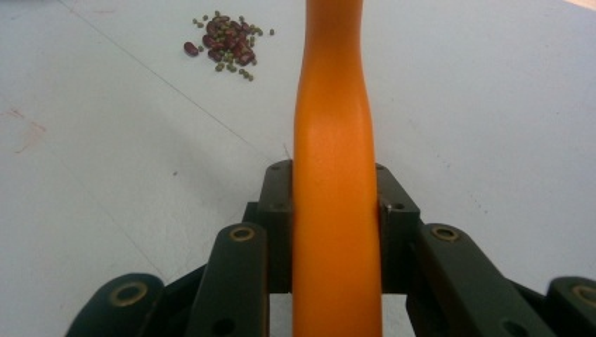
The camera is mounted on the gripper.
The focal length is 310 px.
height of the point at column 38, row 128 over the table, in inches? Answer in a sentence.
Its height is 0.0 inches.

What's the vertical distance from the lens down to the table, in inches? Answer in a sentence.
It's 6.8 inches up.

